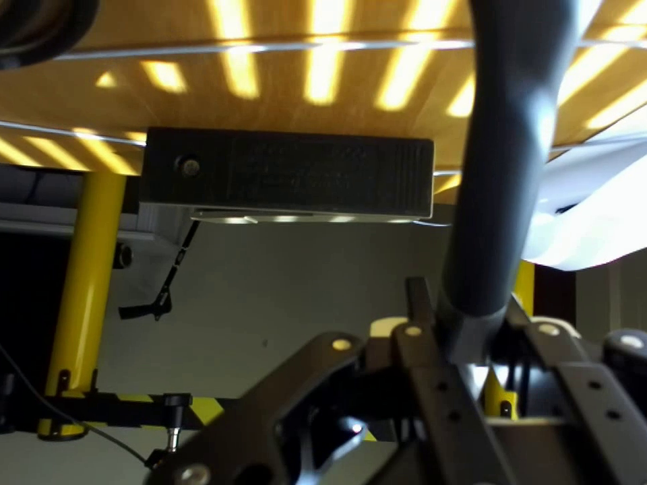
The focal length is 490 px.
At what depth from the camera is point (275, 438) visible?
3.58 inches

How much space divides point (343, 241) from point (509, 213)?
167.0cm

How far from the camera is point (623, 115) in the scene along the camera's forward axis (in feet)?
0.635

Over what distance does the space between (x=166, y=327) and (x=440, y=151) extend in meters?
1.574

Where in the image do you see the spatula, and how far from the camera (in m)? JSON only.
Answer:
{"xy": [507, 155], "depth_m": 0.090}

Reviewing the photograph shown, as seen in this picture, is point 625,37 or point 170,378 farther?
point 170,378

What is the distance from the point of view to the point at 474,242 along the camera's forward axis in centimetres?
10.5

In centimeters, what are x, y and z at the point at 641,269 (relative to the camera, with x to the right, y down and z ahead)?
(51.1, 4.4, 75.1)

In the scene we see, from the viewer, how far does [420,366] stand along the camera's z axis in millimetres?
102

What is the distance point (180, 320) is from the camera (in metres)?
1.690

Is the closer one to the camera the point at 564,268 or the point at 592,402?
the point at 592,402

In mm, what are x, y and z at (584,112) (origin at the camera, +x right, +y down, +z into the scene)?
(107, -53, 195)

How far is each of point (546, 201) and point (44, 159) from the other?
305 mm

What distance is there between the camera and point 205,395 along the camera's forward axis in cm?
166.3

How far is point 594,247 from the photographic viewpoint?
0.291 metres

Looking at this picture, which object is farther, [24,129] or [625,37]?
[24,129]

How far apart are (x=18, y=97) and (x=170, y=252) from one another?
139.5cm

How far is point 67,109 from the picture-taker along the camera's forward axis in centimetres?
24.1
